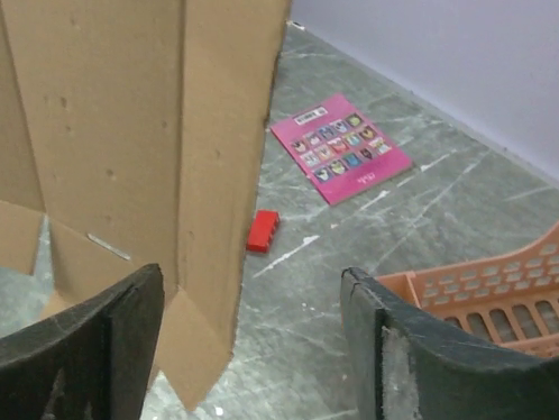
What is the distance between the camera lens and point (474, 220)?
1.776ft

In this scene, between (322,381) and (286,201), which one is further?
(286,201)

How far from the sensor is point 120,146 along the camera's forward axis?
0.616ft

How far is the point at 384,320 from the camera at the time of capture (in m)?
0.101

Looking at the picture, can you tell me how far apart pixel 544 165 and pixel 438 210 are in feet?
0.504

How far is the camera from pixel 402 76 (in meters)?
0.736

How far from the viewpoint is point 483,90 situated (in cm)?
60.5

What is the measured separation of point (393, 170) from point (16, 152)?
488 mm

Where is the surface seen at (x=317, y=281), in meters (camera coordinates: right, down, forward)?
(0.044, 0.084, 0.521)

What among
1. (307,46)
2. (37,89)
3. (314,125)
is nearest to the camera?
(37,89)

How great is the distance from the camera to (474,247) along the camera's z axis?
0.517 m

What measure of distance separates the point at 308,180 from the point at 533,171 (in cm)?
29.4

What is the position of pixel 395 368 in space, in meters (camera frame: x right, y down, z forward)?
(0.023, 0.032, 0.089)

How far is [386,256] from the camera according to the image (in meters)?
0.528

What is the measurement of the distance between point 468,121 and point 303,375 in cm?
43.9

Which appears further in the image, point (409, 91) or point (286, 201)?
point (409, 91)

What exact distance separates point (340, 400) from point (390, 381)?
372mm

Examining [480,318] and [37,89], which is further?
[480,318]

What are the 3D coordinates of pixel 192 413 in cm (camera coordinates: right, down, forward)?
(-8.9, 20.8, 44.3)

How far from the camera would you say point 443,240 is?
1.738 feet

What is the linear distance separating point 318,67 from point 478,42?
1.006 ft

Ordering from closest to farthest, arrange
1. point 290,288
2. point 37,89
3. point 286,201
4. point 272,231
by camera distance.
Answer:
point 37,89, point 290,288, point 272,231, point 286,201

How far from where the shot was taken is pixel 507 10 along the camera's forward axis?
512 millimetres
